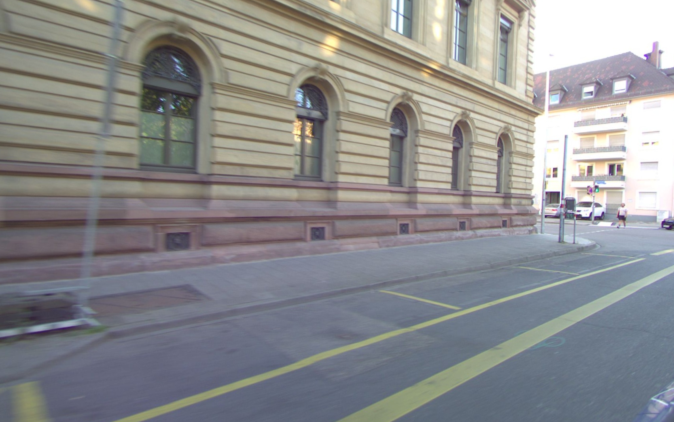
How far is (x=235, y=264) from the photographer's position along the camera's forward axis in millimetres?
7991

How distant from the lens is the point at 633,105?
35.9 metres

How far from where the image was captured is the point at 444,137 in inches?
533

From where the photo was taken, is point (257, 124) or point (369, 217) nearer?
point (257, 124)

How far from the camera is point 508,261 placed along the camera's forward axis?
1043 cm

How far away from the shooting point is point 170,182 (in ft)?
25.8

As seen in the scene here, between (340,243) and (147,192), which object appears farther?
(340,243)

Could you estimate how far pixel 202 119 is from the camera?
8287 millimetres

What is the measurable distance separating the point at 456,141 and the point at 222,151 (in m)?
9.70

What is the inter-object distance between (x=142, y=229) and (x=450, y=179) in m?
10.2

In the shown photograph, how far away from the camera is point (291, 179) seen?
9276mm

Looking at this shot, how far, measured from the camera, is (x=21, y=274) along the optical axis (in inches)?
236

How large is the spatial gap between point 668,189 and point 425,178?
110 feet

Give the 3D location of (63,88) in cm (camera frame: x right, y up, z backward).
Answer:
(-439, 189, -642)

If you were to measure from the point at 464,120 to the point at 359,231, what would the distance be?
7.00 m

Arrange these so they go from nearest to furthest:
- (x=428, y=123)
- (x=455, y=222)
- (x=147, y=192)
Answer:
(x=147, y=192)
(x=428, y=123)
(x=455, y=222)

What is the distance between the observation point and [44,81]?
626 cm

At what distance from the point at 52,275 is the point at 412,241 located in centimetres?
899

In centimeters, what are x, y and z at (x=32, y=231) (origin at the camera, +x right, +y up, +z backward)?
(-462, -29, -611)

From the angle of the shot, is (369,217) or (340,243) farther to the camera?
(369,217)

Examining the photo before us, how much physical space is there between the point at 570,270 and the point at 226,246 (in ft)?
25.9

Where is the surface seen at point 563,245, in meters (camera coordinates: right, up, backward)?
(7.88, -1.15, -13.47)

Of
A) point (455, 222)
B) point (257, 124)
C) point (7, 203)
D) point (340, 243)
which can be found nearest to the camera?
point (7, 203)
